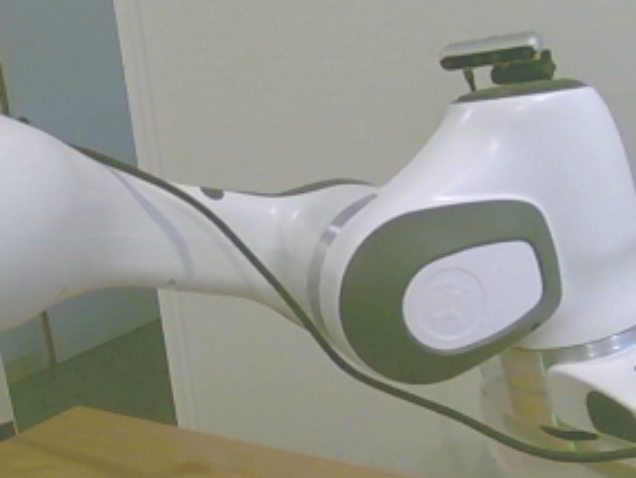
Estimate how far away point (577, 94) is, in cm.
41.7
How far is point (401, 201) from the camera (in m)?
0.415
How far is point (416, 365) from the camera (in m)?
0.410
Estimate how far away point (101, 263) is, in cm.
46.0
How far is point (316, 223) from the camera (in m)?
0.470
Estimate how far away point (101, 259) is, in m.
0.458
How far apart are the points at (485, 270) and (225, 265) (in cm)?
15.8
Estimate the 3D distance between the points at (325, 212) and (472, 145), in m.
0.087
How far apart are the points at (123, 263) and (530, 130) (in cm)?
21.7
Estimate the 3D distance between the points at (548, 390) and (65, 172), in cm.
26.7
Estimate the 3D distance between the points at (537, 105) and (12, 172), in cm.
24.4
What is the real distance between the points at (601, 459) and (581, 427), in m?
0.043
